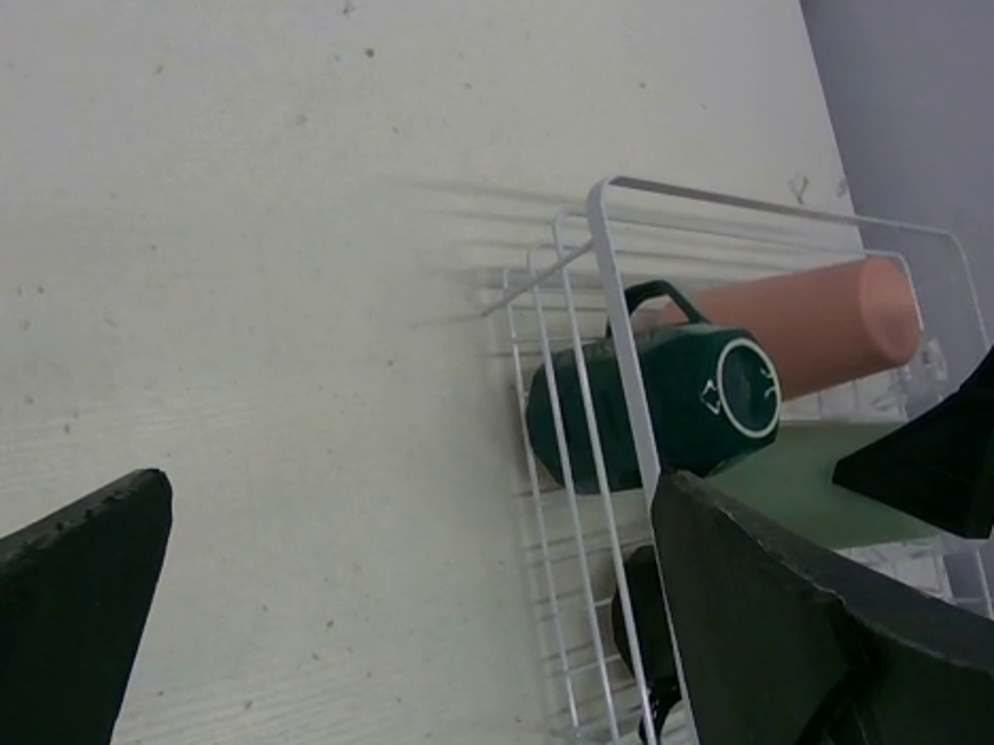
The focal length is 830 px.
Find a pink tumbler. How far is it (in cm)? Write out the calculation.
Pixel: (844, 323)
Endpoints: (798, 271), (820, 388)
Size in the image = √((820 - 798)² + (388 - 271)²) = 119 px
Real size ≈ 6.6 cm
Depth = focal length · real size / size in the image = 830 · 6.6 / 119 = 46.0 cm
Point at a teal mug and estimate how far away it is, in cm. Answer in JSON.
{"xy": [712, 383], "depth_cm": 37.1}
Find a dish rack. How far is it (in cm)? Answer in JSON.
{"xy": [636, 230], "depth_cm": 57.9}
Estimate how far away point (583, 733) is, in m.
0.46
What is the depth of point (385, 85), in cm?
47.2
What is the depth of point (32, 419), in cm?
32.6
